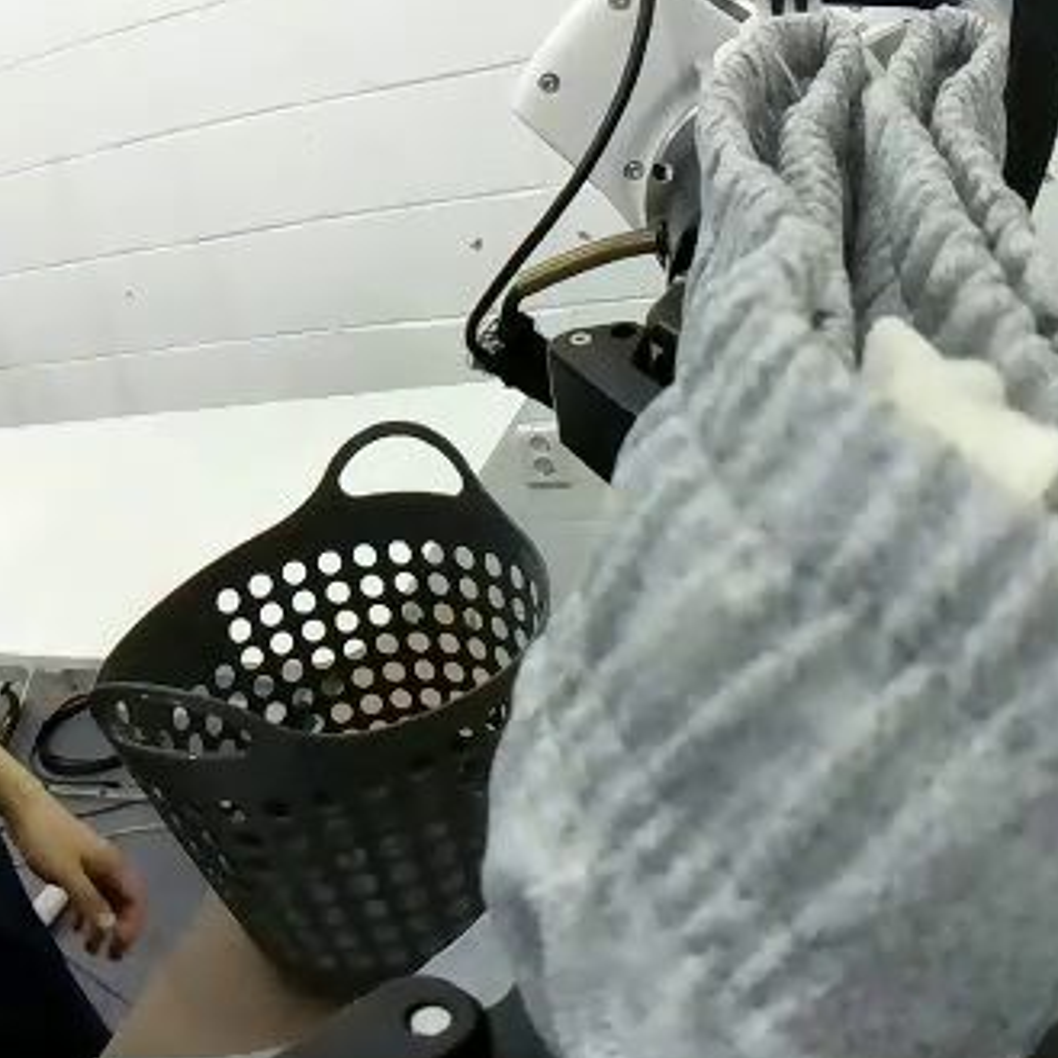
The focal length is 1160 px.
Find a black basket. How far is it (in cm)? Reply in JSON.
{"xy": [374, 599], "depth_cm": 70.9}
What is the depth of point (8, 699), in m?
2.51
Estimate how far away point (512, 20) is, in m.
1.71
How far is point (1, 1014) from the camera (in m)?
0.56
